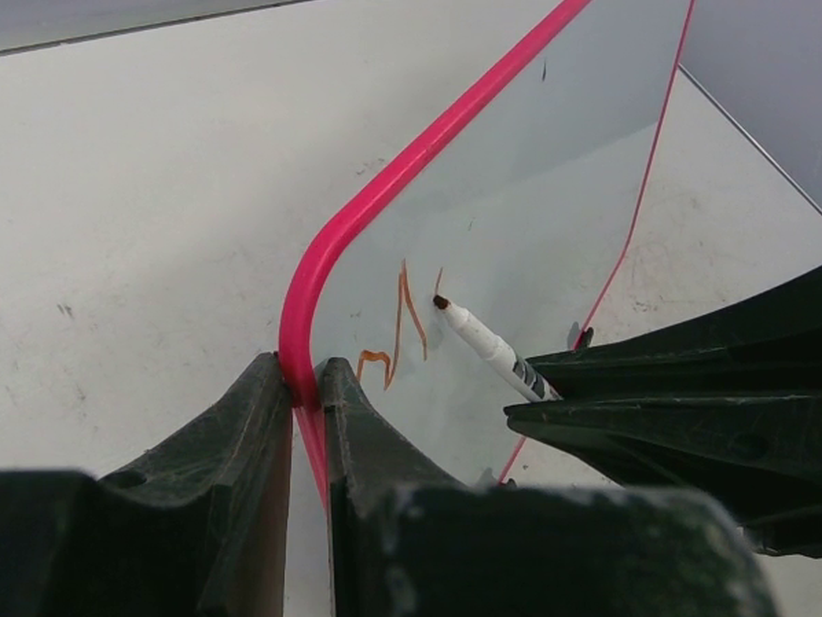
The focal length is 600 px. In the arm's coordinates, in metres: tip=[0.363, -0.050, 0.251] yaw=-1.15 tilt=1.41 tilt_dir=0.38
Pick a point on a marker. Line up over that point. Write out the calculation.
Marker: pixel (488, 345)
Where the gripper would land: (304, 369)
Offset right in the image ≈ 0.072 m
Offset up in the image ≈ 0.030 m
Image right, in the arm's axes = (cos(yaw), sin(yaw)) = (cos(-1.15), sin(-1.15)) = (0.408, -0.913)
Image up, in the arm's axes = (-sin(yaw), cos(yaw)) = (0.913, 0.408)
Move = offset right × image right + offset up × image up = 0.072 × (0.408, -0.913) + 0.030 × (0.913, 0.408) = (0.057, -0.053) m
New position = tip + move = (0.363, -0.050) + (0.057, -0.053) = (0.420, -0.103) m
Distance to move = √(0.057² + (-0.053)²) = 0.078 m
Lined up already (within 0.02 m)? 0.078 ≥ 0.02, so no
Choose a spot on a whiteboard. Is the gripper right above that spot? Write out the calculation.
Whiteboard: pixel (492, 217)
Where the gripper would land: (304, 369)
Offset right in the image ≈ 0.067 m
Offset up in the image ≈ 0.070 m
Image right, in the arm's axes = (cos(yaw), sin(yaw)) = (cos(-1.15), sin(-1.15)) = (0.408, -0.913)
Image up, in the arm's axes = (-sin(yaw), cos(yaw)) = (0.913, 0.408)
Move = offset right × image right + offset up × image up = 0.067 × (0.408, -0.913) + 0.070 × (0.913, 0.408) = (0.091, -0.033) m
New position = tip + move = (0.363, -0.050) + (0.091, -0.033) = (0.454, -0.083) m
Distance to move = √(0.091² + (-0.033)²) = 0.097 m
Lined up (within 0.02 m)? 0.097 ≥ 0.02, so no
